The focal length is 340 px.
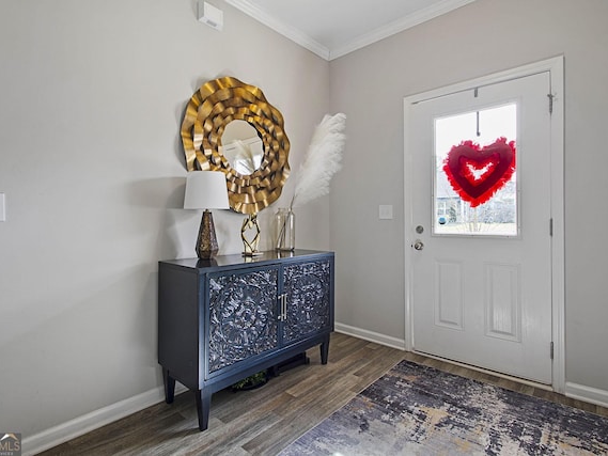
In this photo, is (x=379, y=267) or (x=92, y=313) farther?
(x=379, y=267)

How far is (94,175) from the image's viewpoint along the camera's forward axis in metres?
1.72

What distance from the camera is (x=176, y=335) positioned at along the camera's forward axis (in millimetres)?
1820

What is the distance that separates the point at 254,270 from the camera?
1960 mm

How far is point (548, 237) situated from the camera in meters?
2.14

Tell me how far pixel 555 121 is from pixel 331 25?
178 cm

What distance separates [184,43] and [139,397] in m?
2.13

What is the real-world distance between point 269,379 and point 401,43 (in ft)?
9.06

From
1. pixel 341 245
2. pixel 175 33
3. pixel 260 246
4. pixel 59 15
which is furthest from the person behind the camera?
pixel 341 245

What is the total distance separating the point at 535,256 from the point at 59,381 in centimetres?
279

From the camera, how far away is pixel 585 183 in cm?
202

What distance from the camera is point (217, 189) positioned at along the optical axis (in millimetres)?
1916

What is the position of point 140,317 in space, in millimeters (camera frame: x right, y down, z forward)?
(-936, 514, 1900)

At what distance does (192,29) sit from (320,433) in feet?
8.10

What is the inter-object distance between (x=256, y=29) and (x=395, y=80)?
3.86 feet

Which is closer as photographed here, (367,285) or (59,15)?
(59,15)

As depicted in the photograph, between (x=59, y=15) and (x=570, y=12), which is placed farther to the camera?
(x=570, y=12)

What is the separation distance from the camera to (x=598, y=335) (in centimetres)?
200

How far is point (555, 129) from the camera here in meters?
2.11

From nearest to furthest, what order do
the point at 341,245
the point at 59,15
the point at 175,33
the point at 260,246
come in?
the point at 59,15
the point at 175,33
the point at 260,246
the point at 341,245

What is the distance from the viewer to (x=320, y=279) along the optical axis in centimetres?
242

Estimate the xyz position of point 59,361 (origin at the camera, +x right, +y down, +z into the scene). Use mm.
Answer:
(-1192, 650, 1606)

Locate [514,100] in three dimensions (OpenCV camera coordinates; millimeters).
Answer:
(1380, -835, 2253)
